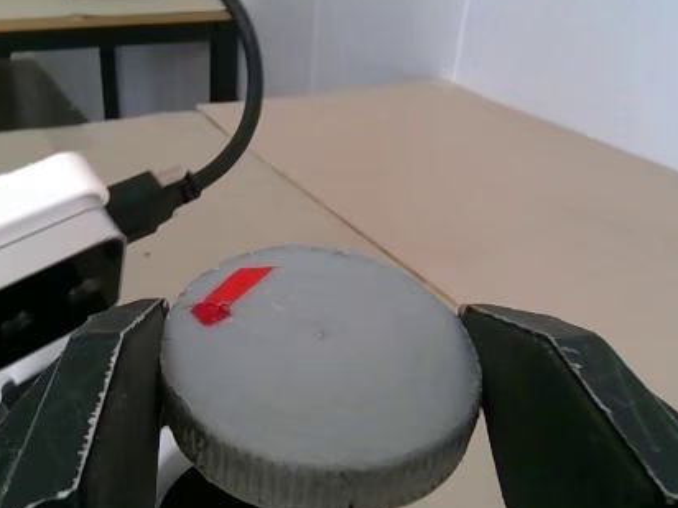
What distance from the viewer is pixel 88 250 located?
0.497 ft

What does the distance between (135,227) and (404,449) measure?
0.13 meters

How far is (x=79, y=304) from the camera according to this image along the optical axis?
6.43 inches

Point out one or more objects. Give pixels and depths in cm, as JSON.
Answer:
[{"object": "lid", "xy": [318, 372], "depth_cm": 9.3}]

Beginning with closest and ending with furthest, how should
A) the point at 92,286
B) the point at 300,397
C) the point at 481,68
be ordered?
1. the point at 300,397
2. the point at 92,286
3. the point at 481,68

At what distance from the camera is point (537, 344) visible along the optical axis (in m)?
0.08

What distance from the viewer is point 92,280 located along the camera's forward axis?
160 millimetres

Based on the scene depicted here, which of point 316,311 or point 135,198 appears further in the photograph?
point 135,198

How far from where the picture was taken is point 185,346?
9.2cm

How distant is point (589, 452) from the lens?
70 mm

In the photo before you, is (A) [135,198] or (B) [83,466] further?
(A) [135,198]

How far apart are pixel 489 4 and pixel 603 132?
0.23m

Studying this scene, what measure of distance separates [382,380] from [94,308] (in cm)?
10.3

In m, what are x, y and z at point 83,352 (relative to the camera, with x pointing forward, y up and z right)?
(0.074, -0.012, -0.030)

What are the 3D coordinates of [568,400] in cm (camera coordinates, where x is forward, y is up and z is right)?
(7.3, -1.6, 2.5)

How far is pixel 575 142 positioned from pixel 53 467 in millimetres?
808

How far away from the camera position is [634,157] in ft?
2.48

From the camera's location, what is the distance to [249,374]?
9.0 centimetres
